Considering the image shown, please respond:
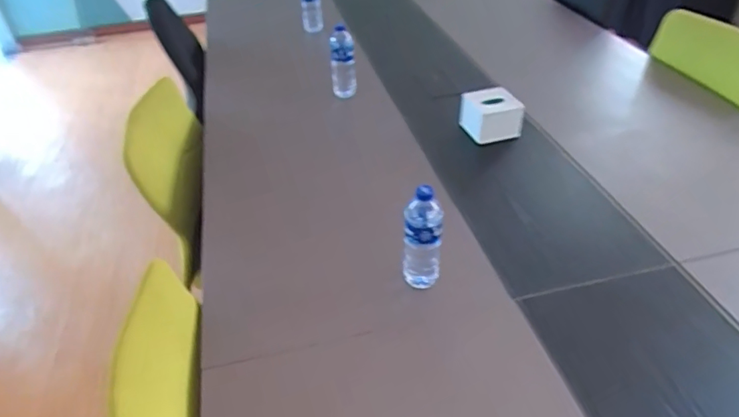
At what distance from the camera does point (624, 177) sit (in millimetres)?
1412

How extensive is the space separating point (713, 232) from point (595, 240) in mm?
517

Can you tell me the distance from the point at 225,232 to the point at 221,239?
2.7 cm

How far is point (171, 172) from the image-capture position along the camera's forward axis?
153.4 centimetres

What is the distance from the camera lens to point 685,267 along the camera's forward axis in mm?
1022

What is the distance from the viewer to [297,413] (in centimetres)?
75.2

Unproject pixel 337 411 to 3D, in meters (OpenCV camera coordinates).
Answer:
(-0.048, 0.304, 0.765)

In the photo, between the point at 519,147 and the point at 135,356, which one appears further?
the point at 519,147

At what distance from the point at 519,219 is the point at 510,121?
0.332 meters

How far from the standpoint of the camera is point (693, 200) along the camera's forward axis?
1.392 m

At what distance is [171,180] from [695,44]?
69.17 inches

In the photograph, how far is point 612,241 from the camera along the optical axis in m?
1.074

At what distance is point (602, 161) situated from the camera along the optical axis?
4.623 feet

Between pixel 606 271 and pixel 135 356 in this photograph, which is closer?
pixel 135 356

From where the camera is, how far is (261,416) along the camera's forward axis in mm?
740

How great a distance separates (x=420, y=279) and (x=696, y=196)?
2.932 feet

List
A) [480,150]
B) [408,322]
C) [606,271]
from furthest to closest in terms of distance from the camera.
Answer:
1. [480,150]
2. [606,271]
3. [408,322]

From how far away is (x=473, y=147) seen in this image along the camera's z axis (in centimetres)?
133.1

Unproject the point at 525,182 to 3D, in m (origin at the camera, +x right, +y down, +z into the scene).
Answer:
(0.380, -0.065, 1.250)

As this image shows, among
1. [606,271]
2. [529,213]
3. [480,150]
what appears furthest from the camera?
[480,150]

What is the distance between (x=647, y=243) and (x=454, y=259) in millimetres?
405

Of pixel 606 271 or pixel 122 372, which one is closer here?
pixel 122 372

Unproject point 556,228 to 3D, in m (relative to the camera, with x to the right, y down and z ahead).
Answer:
(0.409, 0.043, 1.124)
